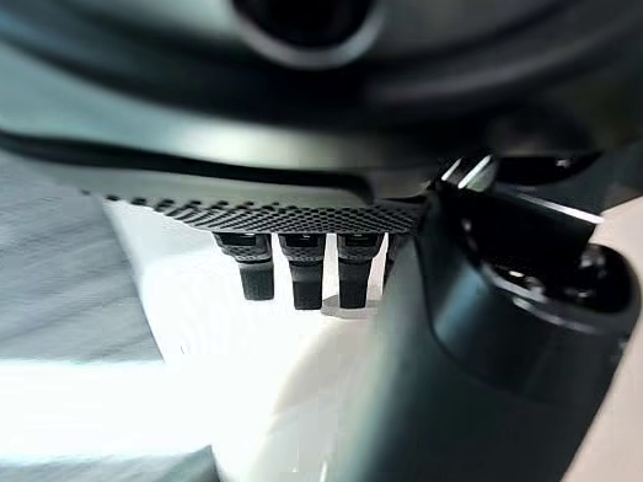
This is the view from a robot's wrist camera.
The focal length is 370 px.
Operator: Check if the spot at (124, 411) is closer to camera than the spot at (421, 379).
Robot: No.
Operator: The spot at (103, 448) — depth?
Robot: Approximately 541 mm.
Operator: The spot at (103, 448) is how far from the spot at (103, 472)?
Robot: Approximately 33 mm.
